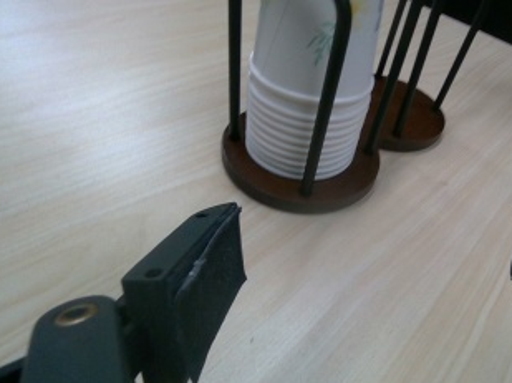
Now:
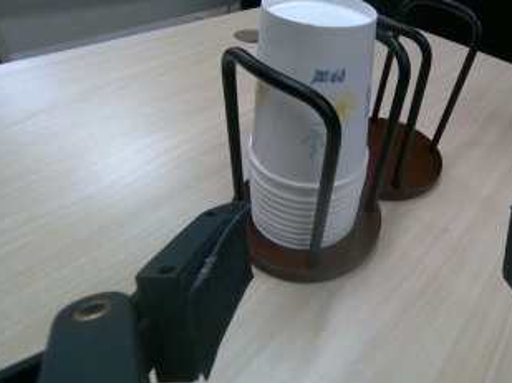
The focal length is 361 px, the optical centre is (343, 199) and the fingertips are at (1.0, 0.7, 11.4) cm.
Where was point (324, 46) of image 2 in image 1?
out of view
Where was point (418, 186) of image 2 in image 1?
[420, 138]
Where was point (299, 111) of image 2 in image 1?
[307, 8]
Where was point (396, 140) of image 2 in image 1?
[397, 95]
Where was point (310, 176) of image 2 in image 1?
[312, 87]
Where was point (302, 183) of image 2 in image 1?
[302, 94]
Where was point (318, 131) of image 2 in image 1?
[326, 33]
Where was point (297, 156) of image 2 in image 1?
[300, 62]
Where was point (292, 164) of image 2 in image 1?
[294, 72]
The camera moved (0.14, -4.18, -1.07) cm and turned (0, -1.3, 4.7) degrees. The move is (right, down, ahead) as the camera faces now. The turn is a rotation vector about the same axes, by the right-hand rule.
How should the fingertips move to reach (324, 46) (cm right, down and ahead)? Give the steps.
In image 1: out of view, so can't triangulate
Depth by eye ≈ 15.0 cm
Right of the camera = (x - centre x) * depth / focal length = (324 - 343) * 15.0 / 361 = -0.8 cm
Down from the camera = (y - centre y) * depth / focal length = (46 - 199) * 15.0 / 361 = -6.4 cm
From the fingertips = (right, down, depth) - fingertips = (-0.8, -6.4, 15.0) - (1.0, 0.7, 11.4) = (-1.8, -7.1, 3.6) cm
Between the fingers? no
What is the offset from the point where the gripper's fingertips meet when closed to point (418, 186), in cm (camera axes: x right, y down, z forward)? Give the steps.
In image 1: (420, 138)
Lens distortion: small
Corrected for the turn = (420, 138) rotated by (0, 1.3, -4.7) degrees = (423, 131)
Shift in y = 131 - 186 = -55 px
Pixels from centre = 131 - 199 = -68 px
Depth = (focal length * move down - pixels from centre * move ahead) / shift = (361 * (-4.18) - (-68) * (-1.07)) / (-55) = (-1508.98 - 72.76) / (-55) = -1581.74 / (-55) = 28.8 cm
Right of the camera = (x - centre x) * depth / focal length = (418 - 343) * 28.8 / 361 = 6.0 cm
Down from the camera = (y - centre y) * depth / focal length = (186 - 199) * 28.8 / 361 = -1.0 cm
From the fingertips = (right, down, depth) - fingertips = (6.0, -1.0, 28.8) - (1.0, 0.7, 11.4) = (5.0, -1.7, 17.4) cm
Between the fingers? no
